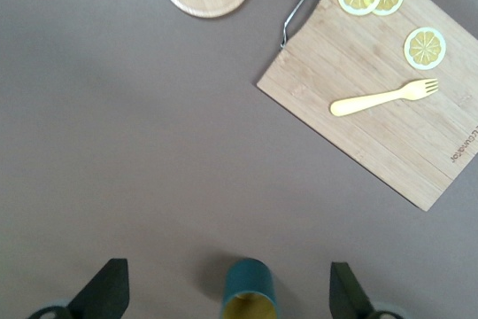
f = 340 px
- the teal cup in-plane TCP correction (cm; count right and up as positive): +0.7, -21.6
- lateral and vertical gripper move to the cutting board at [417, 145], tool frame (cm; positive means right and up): +25.9, +3.8
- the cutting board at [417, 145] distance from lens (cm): 51.3
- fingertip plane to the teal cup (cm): 34.4
